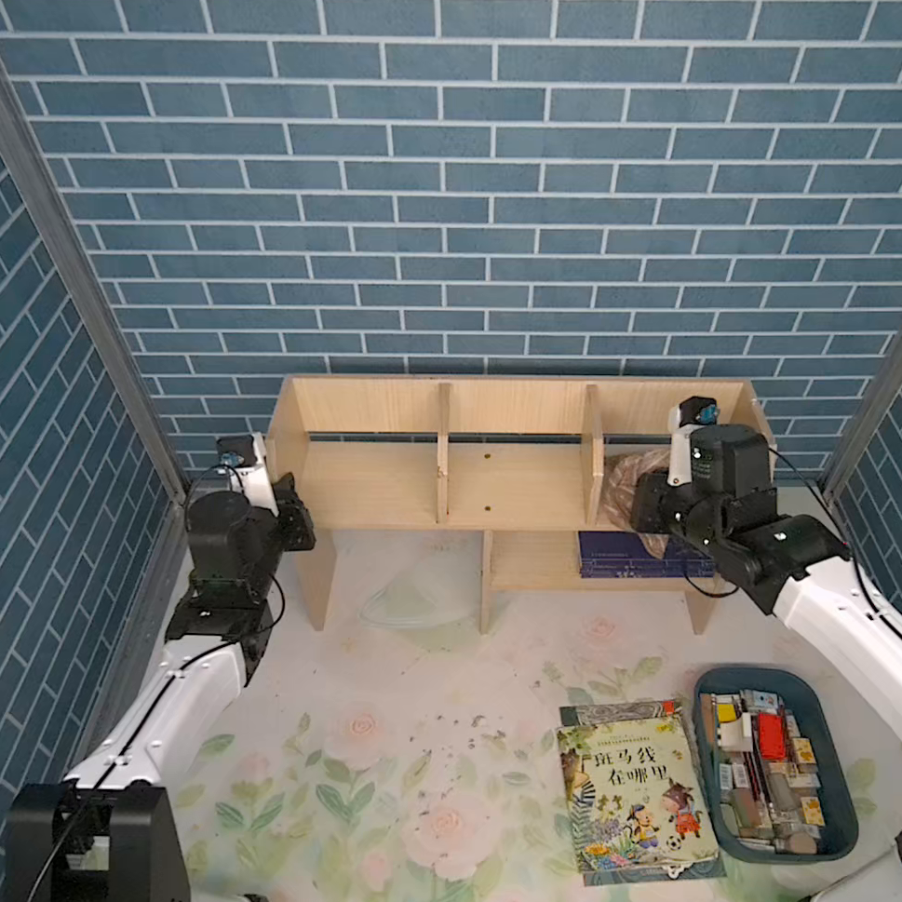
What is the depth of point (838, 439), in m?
1.205
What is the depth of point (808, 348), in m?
1.060
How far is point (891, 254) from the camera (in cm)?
95.0
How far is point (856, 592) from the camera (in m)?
0.531
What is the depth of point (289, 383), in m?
0.843
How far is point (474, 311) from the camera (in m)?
1.005
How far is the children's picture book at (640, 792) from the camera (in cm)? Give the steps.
Edges: (625, 701), (654, 882)
Physical size: about 22.8 cm
Apparent size = sqrt((654 - 625)^2 + (882 - 701)^2) = 183 px
Focal length: about 690 px
Depth = focal length * physical size / apparent size = 690 * 22.8 / 183 = 86.0 cm
